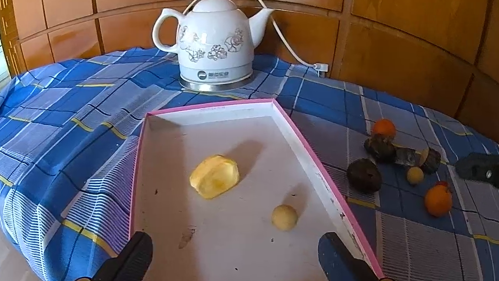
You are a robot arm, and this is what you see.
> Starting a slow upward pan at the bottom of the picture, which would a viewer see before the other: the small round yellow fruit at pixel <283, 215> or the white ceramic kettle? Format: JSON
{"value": "the small round yellow fruit"}
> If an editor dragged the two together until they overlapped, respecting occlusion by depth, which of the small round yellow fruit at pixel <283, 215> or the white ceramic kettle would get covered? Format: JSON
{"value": "the white ceramic kettle"}
